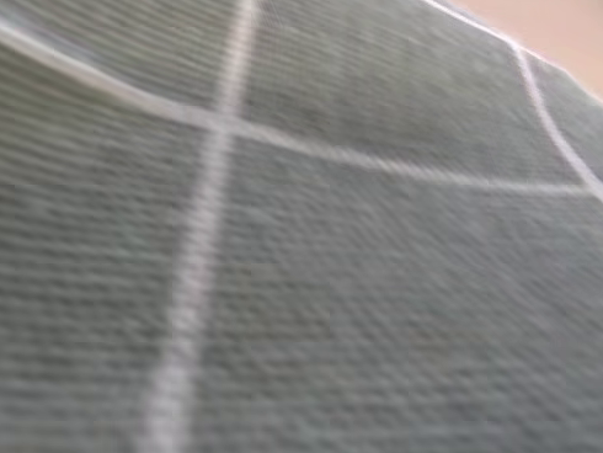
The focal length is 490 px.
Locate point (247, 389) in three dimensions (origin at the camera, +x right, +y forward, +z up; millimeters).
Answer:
(-8, 70, -24)

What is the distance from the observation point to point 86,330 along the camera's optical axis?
0.068 meters

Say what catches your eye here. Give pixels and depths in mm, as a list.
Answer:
- pouch [330,268]: 87 mm

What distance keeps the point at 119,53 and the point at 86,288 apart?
1.89 inches

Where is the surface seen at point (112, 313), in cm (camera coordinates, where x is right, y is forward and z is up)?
(-2.7, 7.1, -1.3)

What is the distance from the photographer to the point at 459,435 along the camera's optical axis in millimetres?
75

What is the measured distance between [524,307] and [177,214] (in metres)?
0.071

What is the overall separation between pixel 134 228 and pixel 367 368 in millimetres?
43

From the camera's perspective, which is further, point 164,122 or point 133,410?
point 164,122

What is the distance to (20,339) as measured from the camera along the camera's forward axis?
0.075m

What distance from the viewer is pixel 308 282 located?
84 mm

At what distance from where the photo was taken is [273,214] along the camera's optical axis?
90mm

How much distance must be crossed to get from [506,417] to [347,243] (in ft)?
0.136

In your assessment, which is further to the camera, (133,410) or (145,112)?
(145,112)

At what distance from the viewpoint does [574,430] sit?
82 millimetres

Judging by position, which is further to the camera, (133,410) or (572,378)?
(572,378)

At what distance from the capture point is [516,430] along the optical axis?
7.9 centimetres

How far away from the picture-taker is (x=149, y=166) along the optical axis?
0.083m
